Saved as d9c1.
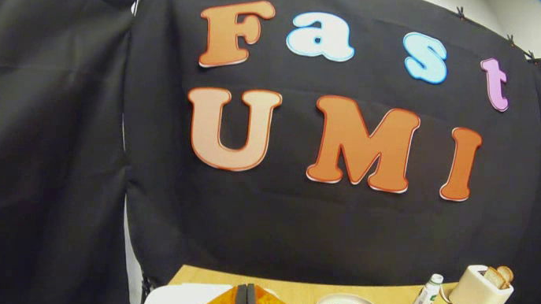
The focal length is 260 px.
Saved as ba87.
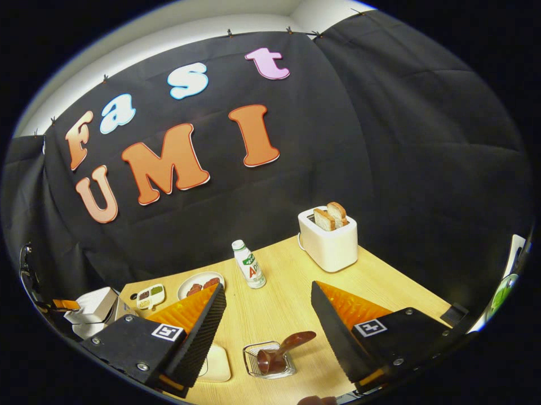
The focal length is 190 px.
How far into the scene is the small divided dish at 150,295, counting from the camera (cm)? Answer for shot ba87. 52.1 cm
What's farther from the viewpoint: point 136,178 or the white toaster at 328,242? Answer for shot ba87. point 136,178
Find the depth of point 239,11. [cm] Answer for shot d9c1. 74.5 cm
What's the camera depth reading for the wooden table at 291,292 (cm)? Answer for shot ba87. 44.1 cm
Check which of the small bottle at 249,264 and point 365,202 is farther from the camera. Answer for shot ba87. point 365,202
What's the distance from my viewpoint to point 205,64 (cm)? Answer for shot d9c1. 79.6 cm
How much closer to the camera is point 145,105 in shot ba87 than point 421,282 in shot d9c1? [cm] 19.6 cm
